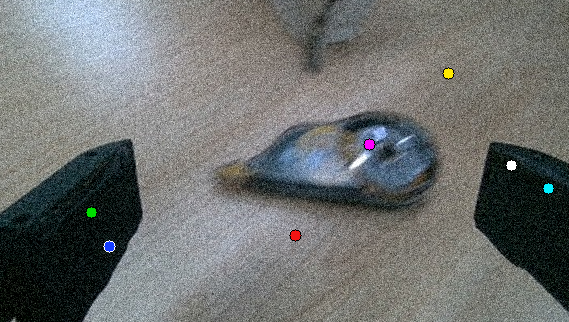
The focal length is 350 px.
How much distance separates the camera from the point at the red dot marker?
Around 14.8 cm.
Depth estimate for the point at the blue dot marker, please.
Around 7.2 cm.
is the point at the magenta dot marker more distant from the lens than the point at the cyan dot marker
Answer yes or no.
Yes.
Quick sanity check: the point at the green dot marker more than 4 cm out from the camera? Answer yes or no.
Yes.
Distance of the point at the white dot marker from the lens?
Around 7.5 cm.
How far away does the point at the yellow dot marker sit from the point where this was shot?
Around 21.7 cm.
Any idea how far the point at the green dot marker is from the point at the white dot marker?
Around 8.6 cm.
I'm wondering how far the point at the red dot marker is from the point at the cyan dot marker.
Around 9.6 cm.
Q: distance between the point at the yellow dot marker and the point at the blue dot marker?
Around 21.2 cm.
